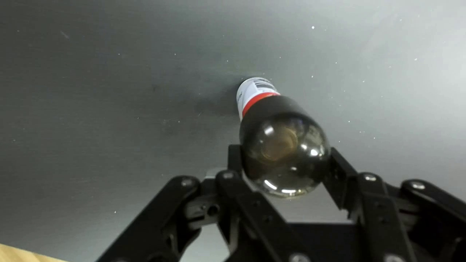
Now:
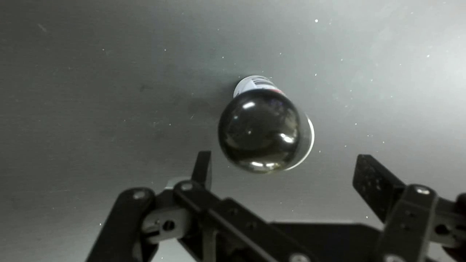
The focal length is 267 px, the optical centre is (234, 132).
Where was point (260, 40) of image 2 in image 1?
[262, 45]
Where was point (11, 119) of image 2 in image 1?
[35, 117]
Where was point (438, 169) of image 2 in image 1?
[425, 162]
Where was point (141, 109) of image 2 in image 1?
[152, 108]
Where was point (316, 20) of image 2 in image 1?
[312, 27]
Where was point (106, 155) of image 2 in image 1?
[121, 149]
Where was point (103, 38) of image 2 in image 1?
[119, 43]
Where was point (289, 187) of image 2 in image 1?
hidden
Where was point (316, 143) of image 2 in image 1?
hidden
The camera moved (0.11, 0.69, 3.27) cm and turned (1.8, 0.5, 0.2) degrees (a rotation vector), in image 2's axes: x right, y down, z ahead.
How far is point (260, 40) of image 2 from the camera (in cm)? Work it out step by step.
Same point in image 1: (262, 45)
Lens distortion: small
With the camera's turn undone = (262, 45) rotated by (-1.8, -0.5, -0.2) degrees = (259, 54)
Shift in y = 54 - 40 = 14 px
Pixels from centre = 54 - 132 = -78 px
Depth = (focal length * move down - pixels from centre * move ahead) / shift = (267 * 0.69 - (-78) * 3.27) / 14 = (184.23 - (-255.06)) / 14 = 439.29 / 14 = 31.4 cm
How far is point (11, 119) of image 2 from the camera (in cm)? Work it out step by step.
Same point in image 1: (35, 117)
Lens distortion: small
With the camera's turn undone = (35, 117) rotated by (-1.8, -0.5, -0.2) degrees = (32, 126)
Shift in x = 32 - 11 = 21 px
Pixels from centre = 32 - 234 = -202 px
Depth = (focal length * move right - pixels from centre * move ahead) / shift = (267 * 0.11 - (-202) * 3.27) / 21 = (29.37 - (-660.54)) / 21 = 689.91 / 21 = 32.9 cm
